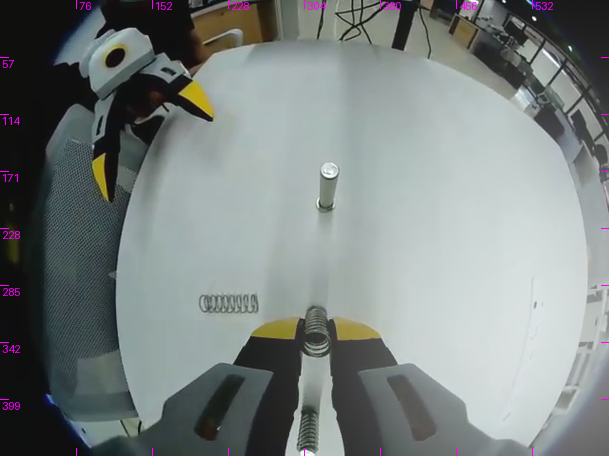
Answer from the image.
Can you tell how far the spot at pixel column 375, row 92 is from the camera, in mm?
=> 215mm.
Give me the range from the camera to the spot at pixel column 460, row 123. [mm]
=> 206mm.
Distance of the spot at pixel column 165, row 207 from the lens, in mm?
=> 179mm.
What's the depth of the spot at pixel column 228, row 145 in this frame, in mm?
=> 195mm.
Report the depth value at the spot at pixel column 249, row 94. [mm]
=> 217mm.
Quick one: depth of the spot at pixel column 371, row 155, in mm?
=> 188mm.
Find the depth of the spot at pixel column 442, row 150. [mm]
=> 192mm.
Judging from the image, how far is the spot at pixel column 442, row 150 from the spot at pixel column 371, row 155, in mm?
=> 101mm.
